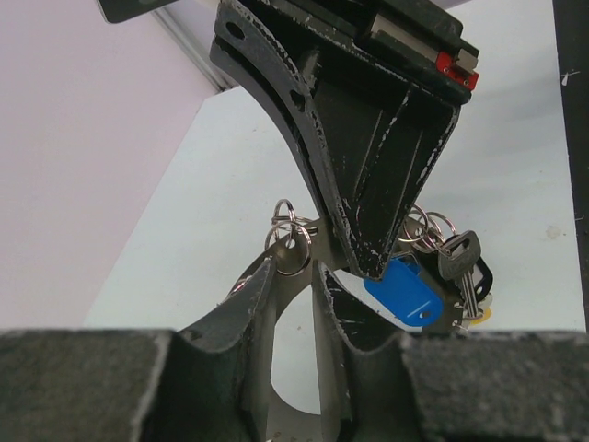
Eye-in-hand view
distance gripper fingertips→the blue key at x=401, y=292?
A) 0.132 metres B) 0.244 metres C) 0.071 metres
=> C
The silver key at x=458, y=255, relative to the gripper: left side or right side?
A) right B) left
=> A
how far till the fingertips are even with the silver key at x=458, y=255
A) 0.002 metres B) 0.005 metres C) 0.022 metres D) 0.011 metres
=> C
